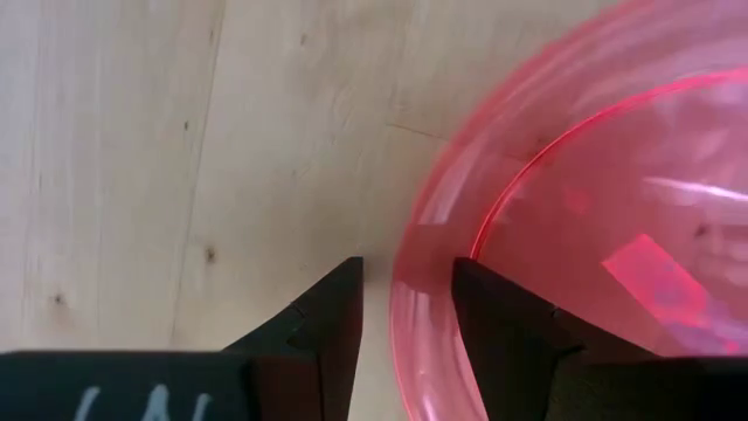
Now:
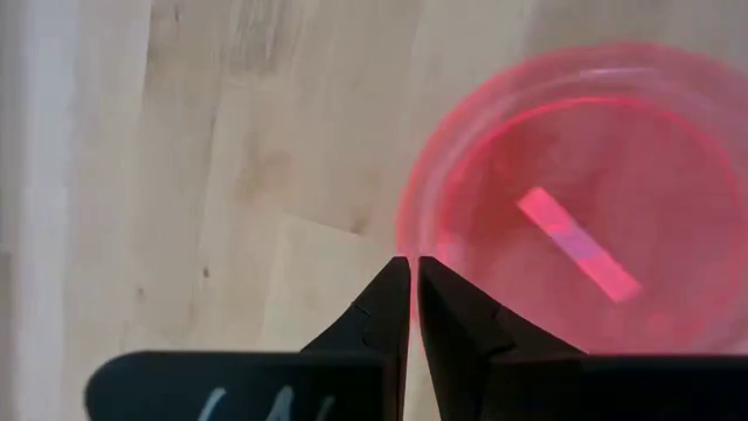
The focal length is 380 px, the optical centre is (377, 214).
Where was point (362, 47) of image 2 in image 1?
out of view
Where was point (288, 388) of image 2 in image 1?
on the gripper
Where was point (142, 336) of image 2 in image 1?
hidden
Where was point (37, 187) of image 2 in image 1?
out of view
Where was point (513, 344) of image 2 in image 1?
on the gripper
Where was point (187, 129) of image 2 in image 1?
out of view
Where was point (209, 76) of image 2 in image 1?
out of view
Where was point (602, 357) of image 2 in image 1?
on the gripper
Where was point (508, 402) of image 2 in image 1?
on the gripper
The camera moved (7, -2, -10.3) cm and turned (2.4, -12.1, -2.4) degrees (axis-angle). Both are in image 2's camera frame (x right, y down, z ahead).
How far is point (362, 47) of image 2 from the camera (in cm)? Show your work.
Same point in image 1: out of view, so can't triangulate
Depth ≈ 17.2 cm
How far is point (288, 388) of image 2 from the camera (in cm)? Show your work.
Same point in image 1: it moves with the camera, so can't triangulate
Depth ≈ 3.5 cm
